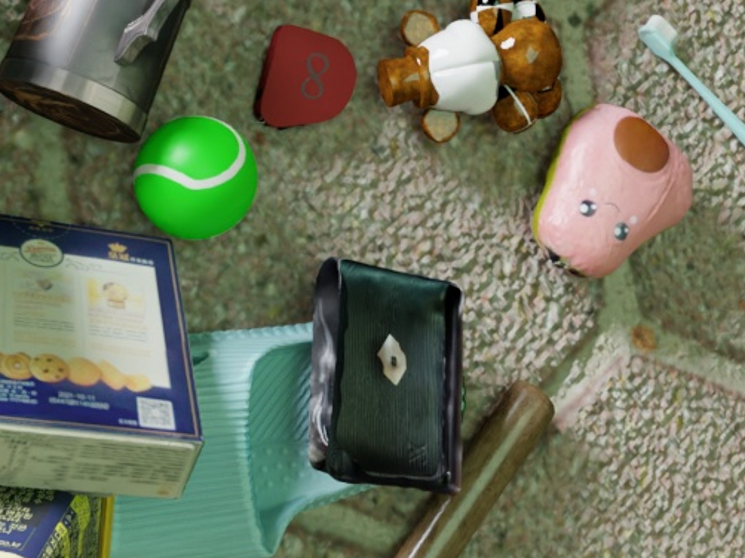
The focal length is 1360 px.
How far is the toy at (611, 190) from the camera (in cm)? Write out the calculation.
Edges: (547, 251), (664, 135)
Physical size: about 9.8 cm
Size in the image = sqrt((664 - 547)^2 + (251 - 135)^2) = 165 px
Distance from the camera = focal length * physical size / size in the image = 1360 * 9.8 / 165 = 80.8 cm
